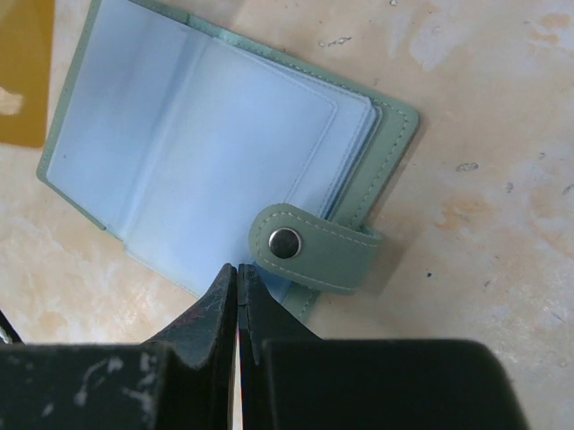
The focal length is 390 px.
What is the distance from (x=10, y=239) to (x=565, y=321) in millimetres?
264

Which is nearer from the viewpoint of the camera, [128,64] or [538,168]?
[538,168]

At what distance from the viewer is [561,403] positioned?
122 mm

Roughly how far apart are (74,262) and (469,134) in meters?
0.190

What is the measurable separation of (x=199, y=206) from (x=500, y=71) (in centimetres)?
11.2

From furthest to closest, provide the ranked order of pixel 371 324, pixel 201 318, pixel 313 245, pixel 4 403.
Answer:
pixel 371 324, pixel 313 245, pixel 201 318, pixel 4 403

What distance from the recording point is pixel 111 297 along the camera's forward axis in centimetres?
18.7

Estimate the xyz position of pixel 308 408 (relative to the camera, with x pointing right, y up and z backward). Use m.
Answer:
(0.002, -0.015, -0.031)

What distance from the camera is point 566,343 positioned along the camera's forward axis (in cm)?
12.1

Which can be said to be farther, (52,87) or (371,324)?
(52,87)

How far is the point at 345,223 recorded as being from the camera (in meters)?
0.136

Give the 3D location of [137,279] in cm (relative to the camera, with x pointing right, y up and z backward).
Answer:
(-7.2, -3.1, -18.0)

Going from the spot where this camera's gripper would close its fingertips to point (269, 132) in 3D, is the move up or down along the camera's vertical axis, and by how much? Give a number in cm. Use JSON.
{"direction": "up", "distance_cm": 5.2}

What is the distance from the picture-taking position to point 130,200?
168mm

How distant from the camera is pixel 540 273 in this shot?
0.400 ft

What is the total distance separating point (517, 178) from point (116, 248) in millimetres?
168

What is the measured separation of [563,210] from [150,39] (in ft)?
0.528

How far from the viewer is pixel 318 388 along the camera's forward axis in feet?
0.104

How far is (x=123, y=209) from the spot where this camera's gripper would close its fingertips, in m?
0.065

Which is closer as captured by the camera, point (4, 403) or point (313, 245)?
point (4, 403)

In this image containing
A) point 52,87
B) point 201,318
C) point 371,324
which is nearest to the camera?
point 201,318

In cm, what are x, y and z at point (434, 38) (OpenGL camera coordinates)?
(4.7, 5.6, -12.8)

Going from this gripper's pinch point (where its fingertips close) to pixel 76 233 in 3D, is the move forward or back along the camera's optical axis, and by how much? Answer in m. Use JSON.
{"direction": "forward", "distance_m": 0.046}

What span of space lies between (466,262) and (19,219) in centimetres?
22.8

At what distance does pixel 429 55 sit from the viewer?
129 mm

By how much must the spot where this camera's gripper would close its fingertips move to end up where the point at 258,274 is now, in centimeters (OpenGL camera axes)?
(0.9, 0.2, 1.9)

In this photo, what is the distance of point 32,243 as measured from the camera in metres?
0.207
